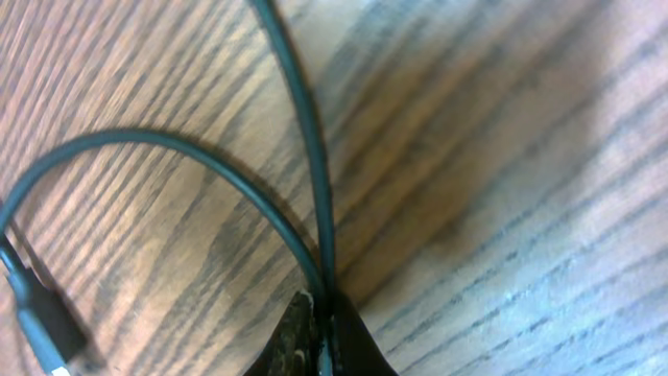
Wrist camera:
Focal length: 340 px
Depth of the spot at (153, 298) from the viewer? 0.11 meters.
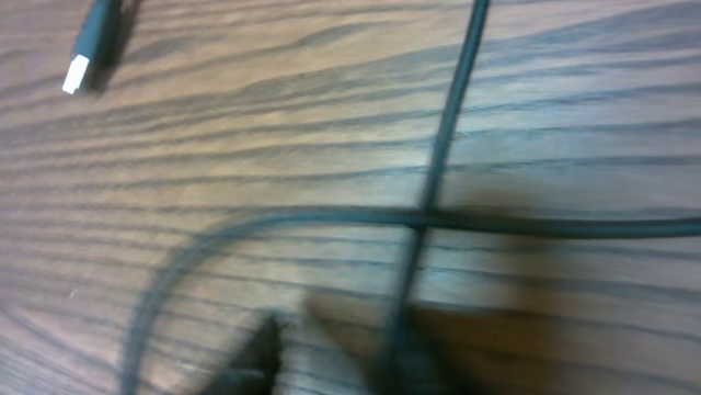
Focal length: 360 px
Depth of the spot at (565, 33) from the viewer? 0.09 meters.
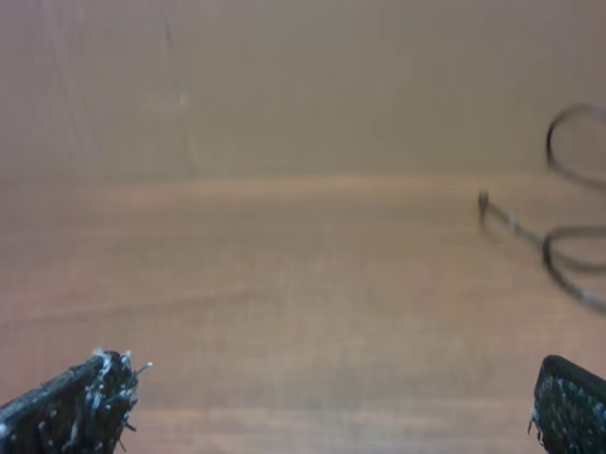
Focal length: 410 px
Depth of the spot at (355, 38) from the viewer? 0.50 meters.
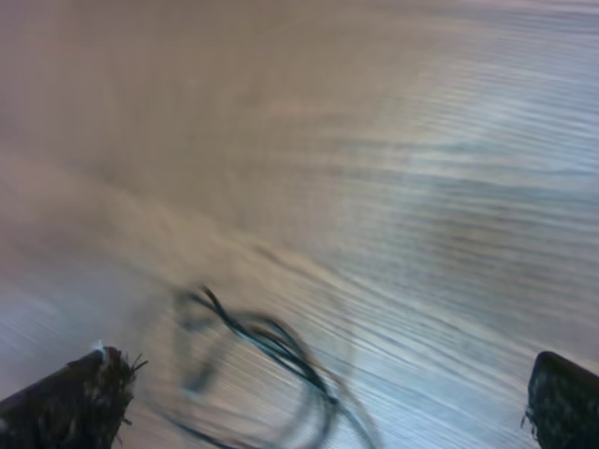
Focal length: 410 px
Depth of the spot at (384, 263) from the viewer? 0.31 meters.
